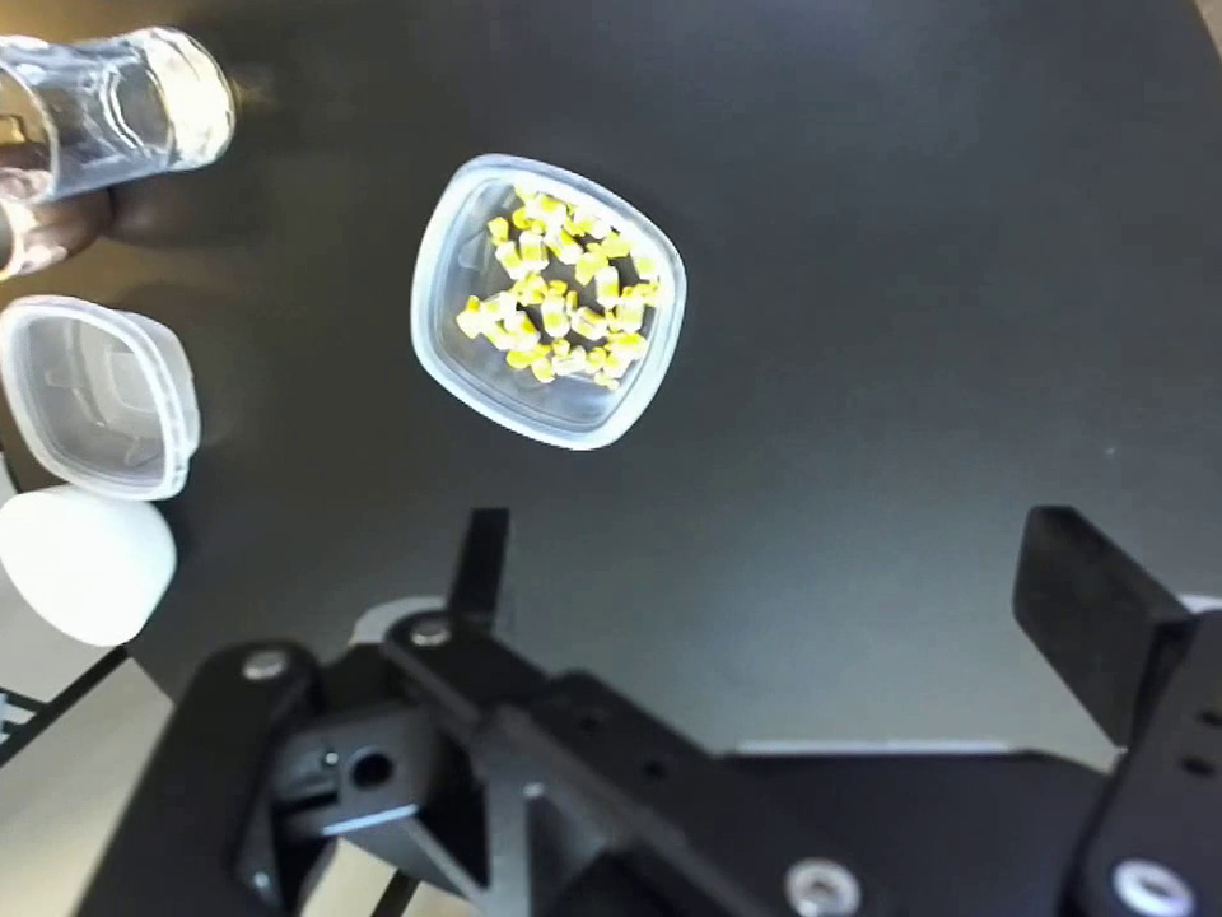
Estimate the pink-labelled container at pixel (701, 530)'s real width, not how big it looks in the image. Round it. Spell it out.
can't see any pink-labelled container
